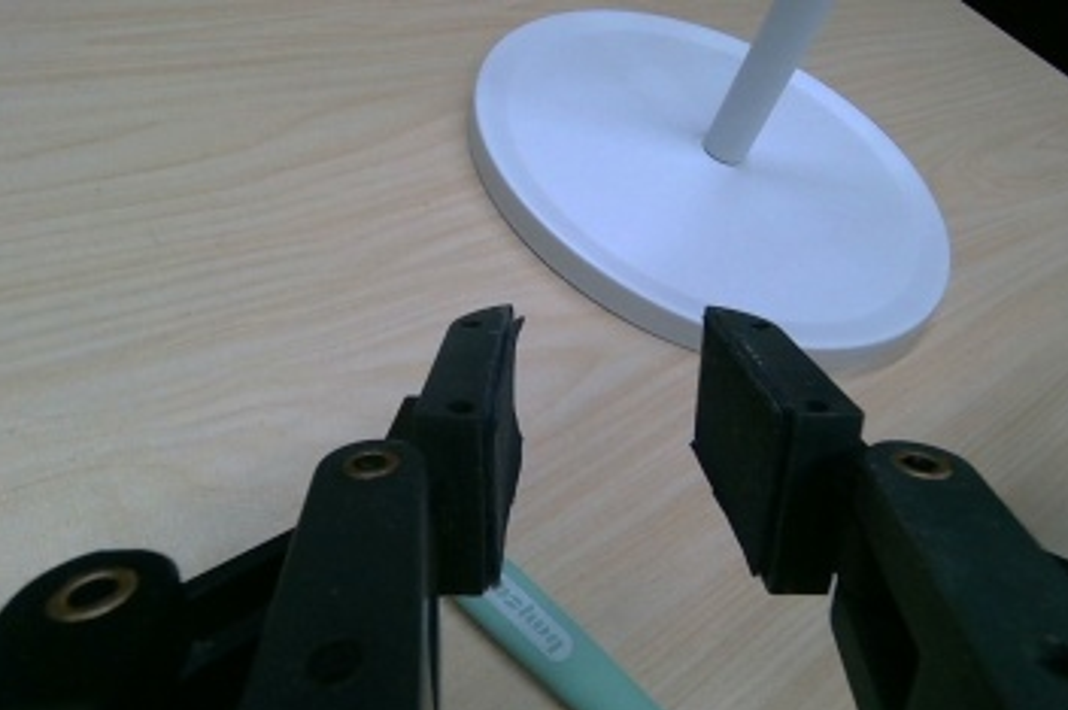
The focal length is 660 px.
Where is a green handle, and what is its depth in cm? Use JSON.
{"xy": [562, 650], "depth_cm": 14.5}
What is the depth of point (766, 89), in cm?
24.8
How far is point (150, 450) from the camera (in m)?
0.15
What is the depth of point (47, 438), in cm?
14.9
